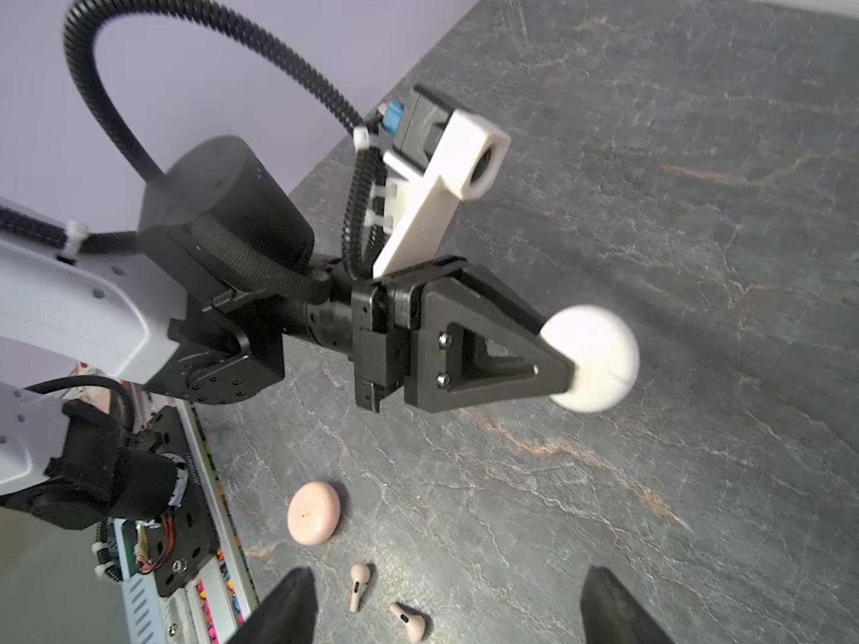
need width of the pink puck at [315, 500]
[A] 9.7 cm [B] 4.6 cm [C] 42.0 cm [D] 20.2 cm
B
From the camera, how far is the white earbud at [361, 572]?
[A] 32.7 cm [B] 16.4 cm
A
